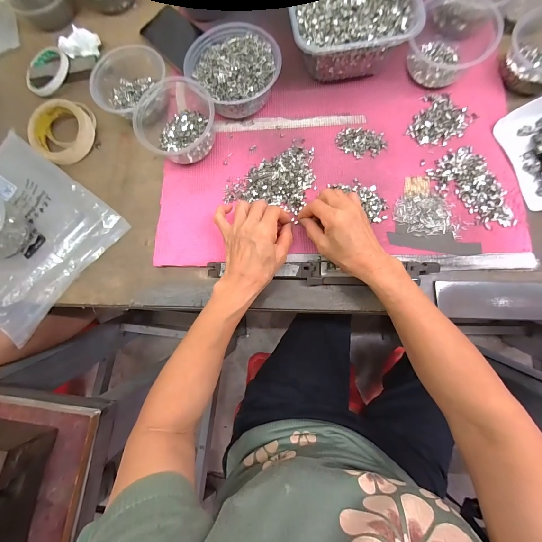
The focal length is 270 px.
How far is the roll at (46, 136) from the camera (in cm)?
44.1
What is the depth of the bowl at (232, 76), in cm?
40.9
